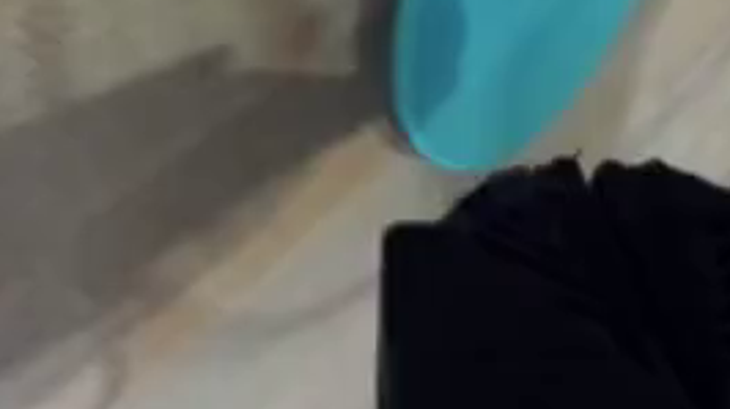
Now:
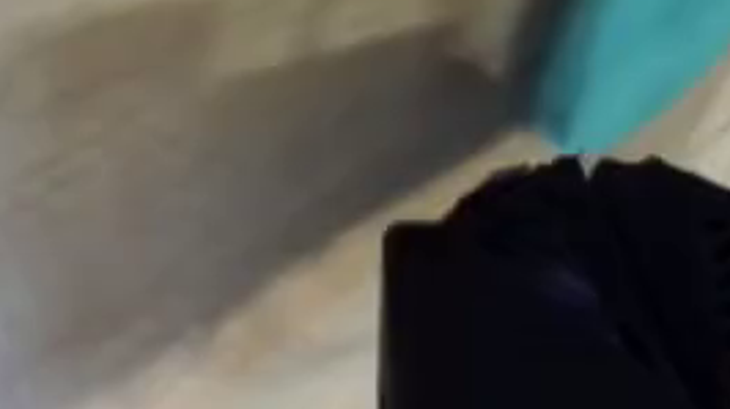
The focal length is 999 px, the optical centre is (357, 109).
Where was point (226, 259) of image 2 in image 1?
[92, 216]
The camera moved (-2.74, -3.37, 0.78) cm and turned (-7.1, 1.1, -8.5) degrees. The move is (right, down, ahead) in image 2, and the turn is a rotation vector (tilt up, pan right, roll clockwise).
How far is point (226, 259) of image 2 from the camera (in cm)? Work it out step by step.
Match in image 1: (92, 216)
Lens distortion: small
Without the rotation = (92, 216) rotated by (7.1, -1.1, 8.5) degrees = (68, 51)
Parallax in y = 51 − 259 = -208 px
Pixels from centre = 51 − 109 = -58 px
Depth = (focal length × move down − pixels from centre × move ahead) ÷ parallax = (999 × (-3.37) − (-58) × 0.78) ÷ (-208) = (-3366.63 − (-45.24)) ÷ (-208) = -3321.39 ÷ (-208) = 16.0 cm
